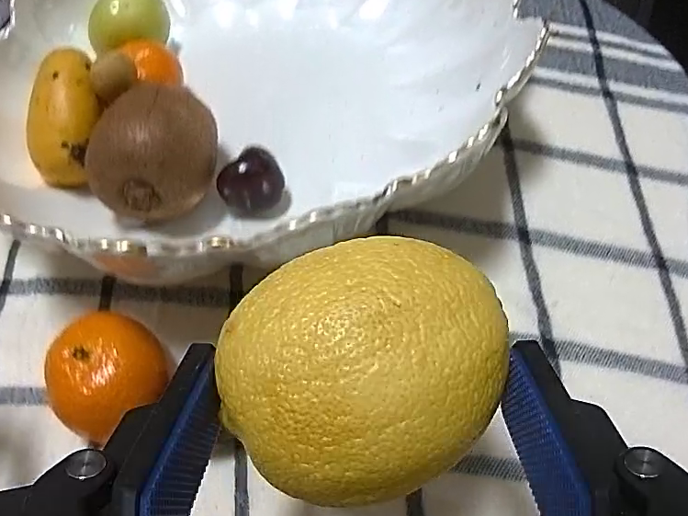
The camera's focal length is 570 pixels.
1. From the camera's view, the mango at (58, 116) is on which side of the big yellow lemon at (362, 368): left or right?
Left.
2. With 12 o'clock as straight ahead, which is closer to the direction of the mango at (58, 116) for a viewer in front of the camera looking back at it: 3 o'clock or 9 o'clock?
3 o'clock.
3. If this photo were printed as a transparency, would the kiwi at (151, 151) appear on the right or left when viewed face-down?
Right.
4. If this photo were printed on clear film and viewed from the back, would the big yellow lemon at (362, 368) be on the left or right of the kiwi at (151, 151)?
Left.
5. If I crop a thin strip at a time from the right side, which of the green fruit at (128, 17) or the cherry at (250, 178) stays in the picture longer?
The green fruit.
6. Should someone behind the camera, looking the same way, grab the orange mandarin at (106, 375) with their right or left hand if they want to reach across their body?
Right.
